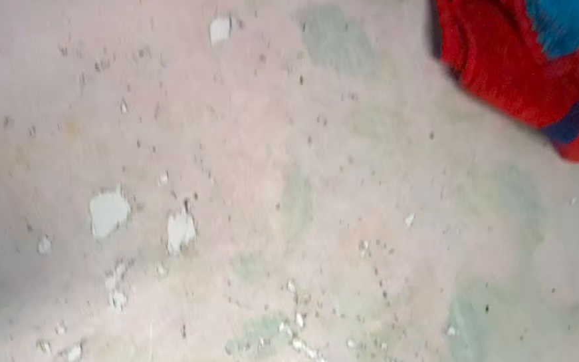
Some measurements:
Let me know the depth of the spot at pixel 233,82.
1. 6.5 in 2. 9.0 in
2
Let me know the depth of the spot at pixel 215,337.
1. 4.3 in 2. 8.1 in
2
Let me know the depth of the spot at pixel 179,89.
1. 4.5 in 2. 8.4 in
2
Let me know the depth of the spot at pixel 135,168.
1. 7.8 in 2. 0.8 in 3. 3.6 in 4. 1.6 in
1
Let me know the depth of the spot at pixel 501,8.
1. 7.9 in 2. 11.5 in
2
